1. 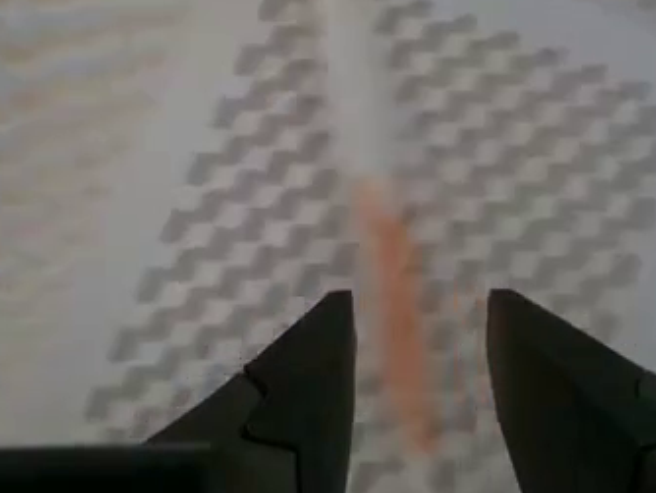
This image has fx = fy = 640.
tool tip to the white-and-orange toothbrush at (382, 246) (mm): 36
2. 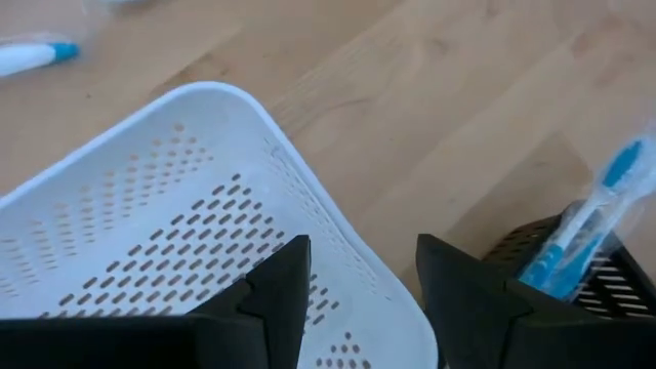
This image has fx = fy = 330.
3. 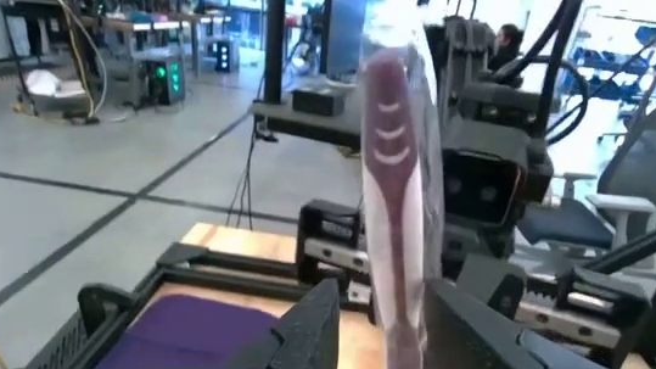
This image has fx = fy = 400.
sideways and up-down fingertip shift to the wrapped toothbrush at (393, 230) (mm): right: 2, up: 22
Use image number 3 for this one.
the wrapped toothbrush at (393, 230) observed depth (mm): 94
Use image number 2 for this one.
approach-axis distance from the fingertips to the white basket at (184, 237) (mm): 73
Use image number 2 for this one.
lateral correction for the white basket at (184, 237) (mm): left: 94
